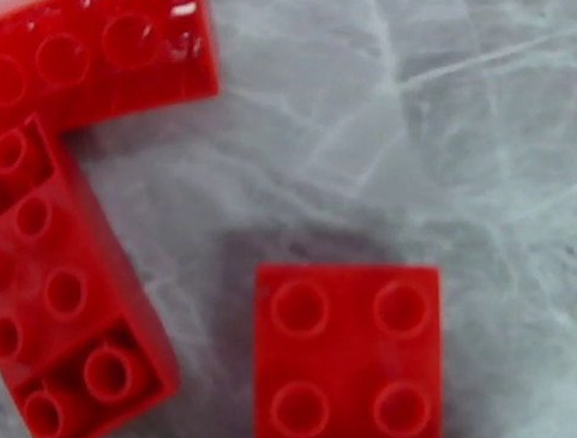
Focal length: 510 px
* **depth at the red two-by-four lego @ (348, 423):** 2.9 in.
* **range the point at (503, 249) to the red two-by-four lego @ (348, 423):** 2.1 in.
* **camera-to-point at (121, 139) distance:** 4.4 in.
